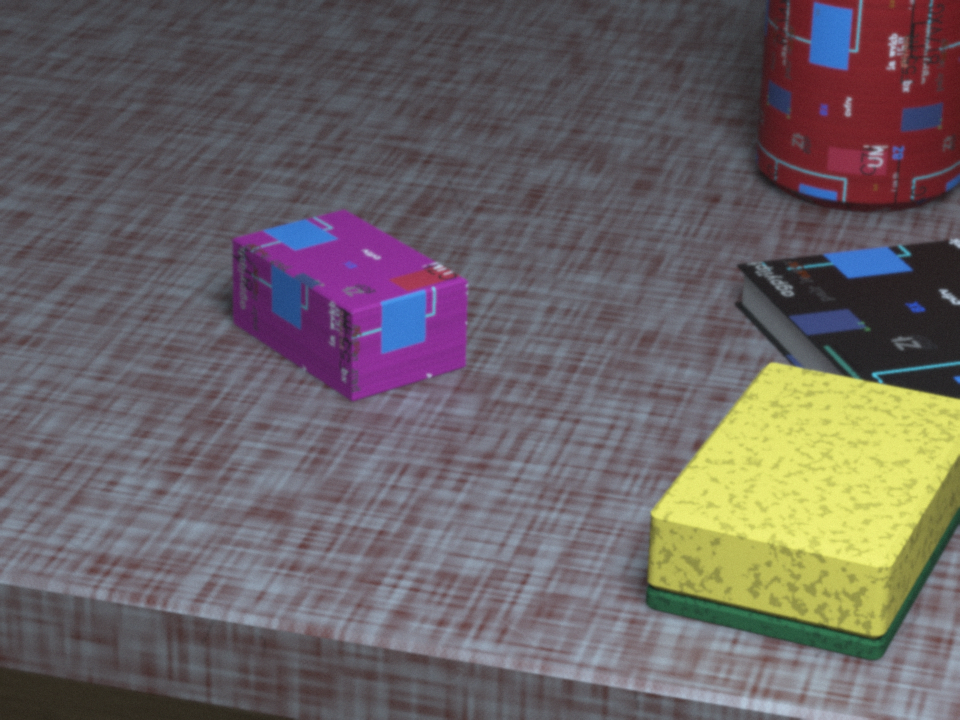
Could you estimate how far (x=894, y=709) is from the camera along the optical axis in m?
0.72

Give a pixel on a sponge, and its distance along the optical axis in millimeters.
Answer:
[811, 512], 746 millimeters

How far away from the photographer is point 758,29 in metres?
1.17

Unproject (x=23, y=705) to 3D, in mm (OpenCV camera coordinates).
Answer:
(-291, 221, 1860)

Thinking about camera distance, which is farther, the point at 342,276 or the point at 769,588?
the point at 342,276

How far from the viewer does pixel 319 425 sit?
2.782 ft

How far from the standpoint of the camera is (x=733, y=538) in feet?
2.42

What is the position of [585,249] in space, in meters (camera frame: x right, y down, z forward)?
(0.035, -0.037, 0.968)

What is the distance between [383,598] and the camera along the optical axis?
0.76 metres

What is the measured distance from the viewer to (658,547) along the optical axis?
29.48 inches

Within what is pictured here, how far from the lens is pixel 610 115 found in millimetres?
1079

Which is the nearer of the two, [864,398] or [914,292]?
[864,398]

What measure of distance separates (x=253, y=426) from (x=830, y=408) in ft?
0.55

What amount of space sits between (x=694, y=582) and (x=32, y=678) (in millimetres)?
1201

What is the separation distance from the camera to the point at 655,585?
75.4 cm

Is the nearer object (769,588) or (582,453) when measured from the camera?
(769,588)

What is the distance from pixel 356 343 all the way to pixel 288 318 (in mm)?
34

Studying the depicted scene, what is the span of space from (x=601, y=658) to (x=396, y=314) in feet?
0.53
